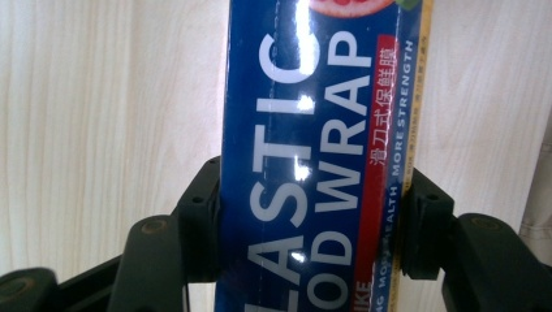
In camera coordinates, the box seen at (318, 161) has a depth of 0.072 meters.
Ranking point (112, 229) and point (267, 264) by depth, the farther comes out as point (112, 229).
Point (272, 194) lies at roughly 0.074 meters from the camera.
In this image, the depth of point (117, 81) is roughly 0.188 meters.
